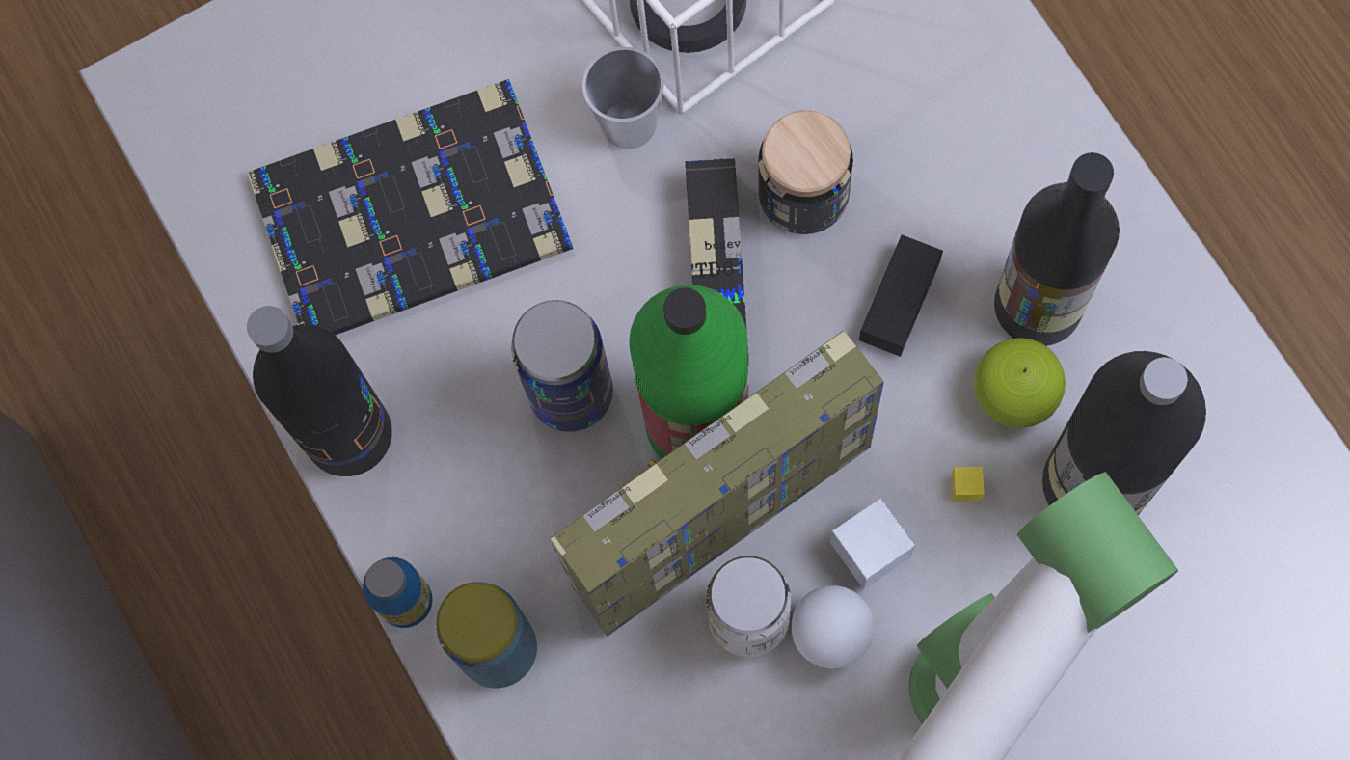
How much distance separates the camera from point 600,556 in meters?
1.520

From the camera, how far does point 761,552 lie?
1720mm

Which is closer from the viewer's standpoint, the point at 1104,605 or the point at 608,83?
the point at 1104,605

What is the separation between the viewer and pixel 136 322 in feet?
8.374

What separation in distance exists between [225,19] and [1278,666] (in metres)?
1.078

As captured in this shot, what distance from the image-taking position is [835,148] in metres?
1.711

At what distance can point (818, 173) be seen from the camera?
5.597ft

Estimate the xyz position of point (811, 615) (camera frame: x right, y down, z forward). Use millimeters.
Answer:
(108, 187, 1641)

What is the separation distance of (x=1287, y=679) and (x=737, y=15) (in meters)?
0.735

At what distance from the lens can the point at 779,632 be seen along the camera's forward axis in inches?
64.38

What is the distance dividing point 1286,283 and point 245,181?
131.4 cm

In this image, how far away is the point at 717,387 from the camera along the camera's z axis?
1.517m

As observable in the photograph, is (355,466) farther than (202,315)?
No

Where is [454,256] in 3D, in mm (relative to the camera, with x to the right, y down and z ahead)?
(-191, -108, 1792)

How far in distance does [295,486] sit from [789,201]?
0.982 metres

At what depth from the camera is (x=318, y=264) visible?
70.64 inches
